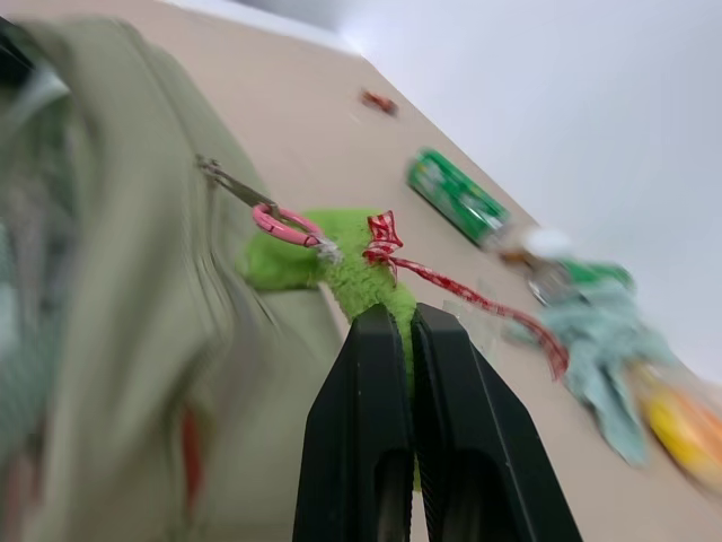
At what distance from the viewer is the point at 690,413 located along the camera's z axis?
0.42 metres

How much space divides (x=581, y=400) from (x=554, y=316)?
86 millimetres

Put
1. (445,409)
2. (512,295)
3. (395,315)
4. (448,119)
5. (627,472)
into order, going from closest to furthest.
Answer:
(445,409), (395,315), (627,472), (512,295), (448,119)

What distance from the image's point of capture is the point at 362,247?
103 mm

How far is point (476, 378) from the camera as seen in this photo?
7.1cm

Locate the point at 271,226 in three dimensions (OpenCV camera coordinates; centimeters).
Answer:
(-2.2, -1.1, 11.8)

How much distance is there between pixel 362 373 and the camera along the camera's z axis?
69 millimetres

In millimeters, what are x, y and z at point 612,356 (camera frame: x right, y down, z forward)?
(260, 87, 450)

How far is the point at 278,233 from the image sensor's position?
0.12m

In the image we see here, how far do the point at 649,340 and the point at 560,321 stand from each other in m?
0.14

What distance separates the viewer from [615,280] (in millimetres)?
521

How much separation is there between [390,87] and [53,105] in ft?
2.56

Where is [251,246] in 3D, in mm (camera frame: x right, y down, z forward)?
(-30, -7, 128)

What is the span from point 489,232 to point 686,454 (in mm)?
285

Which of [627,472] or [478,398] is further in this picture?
[627,472]

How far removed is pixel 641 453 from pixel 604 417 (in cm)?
4.1

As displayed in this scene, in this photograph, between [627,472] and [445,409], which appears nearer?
[445,409]

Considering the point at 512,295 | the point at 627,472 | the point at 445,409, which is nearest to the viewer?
the point at 445,409

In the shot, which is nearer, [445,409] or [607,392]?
[445,409]

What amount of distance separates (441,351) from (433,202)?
0.50 meters

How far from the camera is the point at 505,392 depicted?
7.1cm

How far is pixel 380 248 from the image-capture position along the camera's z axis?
100mm

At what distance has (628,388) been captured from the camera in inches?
17.43
